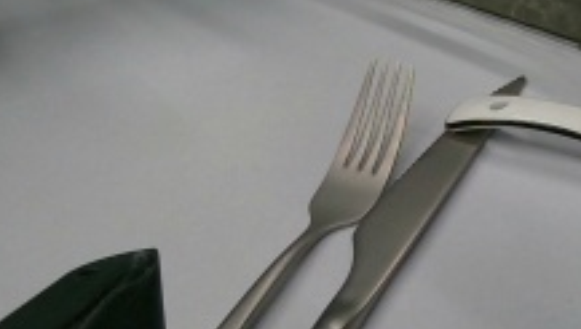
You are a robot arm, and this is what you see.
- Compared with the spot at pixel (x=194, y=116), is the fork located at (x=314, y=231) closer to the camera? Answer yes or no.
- Yes.
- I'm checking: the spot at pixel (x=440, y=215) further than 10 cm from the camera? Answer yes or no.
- Yes.
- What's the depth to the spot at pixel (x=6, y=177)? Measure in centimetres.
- Roughly 27.5 cm.
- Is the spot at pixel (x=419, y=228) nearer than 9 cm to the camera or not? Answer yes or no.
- No.
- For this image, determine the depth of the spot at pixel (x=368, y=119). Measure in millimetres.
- About 223 mm.
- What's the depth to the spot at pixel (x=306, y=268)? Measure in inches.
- That's 7.1 in.
